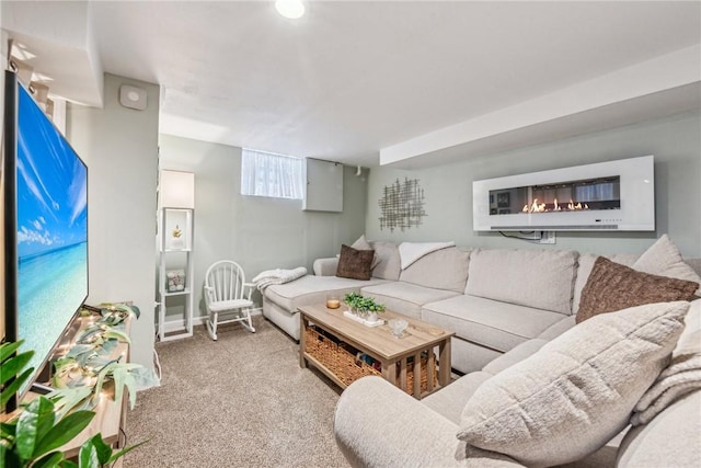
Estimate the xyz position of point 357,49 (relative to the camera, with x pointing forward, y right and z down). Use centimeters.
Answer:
(168, 4, -108)

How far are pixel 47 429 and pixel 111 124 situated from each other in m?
2.20

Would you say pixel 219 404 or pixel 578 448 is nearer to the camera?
pixel 578 448

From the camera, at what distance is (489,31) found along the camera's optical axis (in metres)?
1.52

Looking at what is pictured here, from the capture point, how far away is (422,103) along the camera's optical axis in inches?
93.7

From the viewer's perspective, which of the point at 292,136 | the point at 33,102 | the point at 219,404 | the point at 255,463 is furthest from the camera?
the point at 292,136

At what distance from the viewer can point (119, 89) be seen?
6.52 feet

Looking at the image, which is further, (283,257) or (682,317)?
(283,257)

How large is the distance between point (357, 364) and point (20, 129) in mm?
1868

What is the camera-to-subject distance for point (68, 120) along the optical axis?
1848mm

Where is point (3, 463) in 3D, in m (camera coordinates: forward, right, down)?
(0.38, -0.46, 0.30)

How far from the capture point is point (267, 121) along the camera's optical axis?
2.78 metres

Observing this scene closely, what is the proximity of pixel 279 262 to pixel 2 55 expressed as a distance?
3114 mm

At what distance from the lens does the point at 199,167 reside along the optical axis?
340 cm

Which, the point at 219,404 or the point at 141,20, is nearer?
the point at 141,20

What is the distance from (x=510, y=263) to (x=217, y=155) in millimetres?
3479

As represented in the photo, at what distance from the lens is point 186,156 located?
3.31 m

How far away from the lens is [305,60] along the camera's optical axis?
5.89 ft

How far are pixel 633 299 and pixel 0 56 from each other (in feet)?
10.0

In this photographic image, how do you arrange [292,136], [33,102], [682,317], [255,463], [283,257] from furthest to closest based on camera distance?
[283,257] → [292,136] → [255,463] → [33,102] → [682,317]

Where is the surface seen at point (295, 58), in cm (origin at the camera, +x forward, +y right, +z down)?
(177, -34, -109)

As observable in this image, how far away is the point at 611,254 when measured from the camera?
7.61 feet

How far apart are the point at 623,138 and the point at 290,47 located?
2.66 metres
